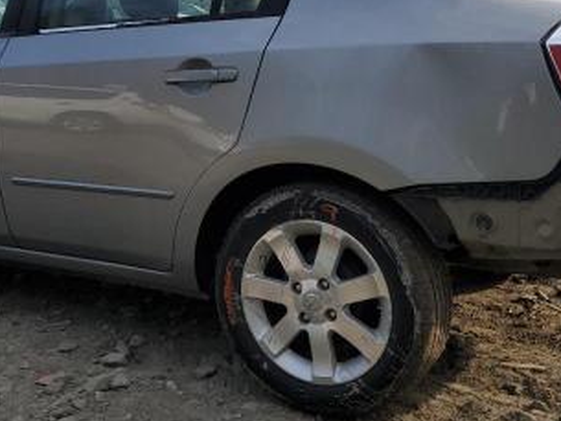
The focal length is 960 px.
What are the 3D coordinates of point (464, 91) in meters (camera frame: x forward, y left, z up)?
(2.76, -0.52, 0.34)

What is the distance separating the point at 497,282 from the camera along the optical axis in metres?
3.29

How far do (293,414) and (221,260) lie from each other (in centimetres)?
55

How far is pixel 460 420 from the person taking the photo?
3.13 metres

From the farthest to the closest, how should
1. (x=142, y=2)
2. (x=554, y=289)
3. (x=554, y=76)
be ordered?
(x=554, y=289), (x=142, y=2), (x=554, y=76)

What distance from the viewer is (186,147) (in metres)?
3.18

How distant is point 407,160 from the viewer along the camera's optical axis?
2.83 m

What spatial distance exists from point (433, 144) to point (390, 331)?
0.59 m

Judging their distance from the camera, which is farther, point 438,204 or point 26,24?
point 26,24

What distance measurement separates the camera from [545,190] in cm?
274

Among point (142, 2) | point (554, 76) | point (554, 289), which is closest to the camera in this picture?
point (554, 76)

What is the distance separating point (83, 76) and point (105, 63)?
107mm

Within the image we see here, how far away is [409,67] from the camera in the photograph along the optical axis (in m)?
2.82

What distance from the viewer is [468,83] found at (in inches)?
109

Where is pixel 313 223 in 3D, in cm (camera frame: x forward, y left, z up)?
(301, -10, -4)

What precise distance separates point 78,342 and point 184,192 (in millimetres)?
899

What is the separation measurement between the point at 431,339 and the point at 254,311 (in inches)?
22.9

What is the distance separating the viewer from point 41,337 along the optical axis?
12.4ft

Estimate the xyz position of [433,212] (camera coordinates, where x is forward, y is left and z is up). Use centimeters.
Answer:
(287, -45, 0)

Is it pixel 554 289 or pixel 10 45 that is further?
pixel 554 289

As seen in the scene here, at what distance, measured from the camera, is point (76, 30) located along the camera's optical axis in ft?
11.4

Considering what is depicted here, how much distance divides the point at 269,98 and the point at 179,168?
425 millimetres
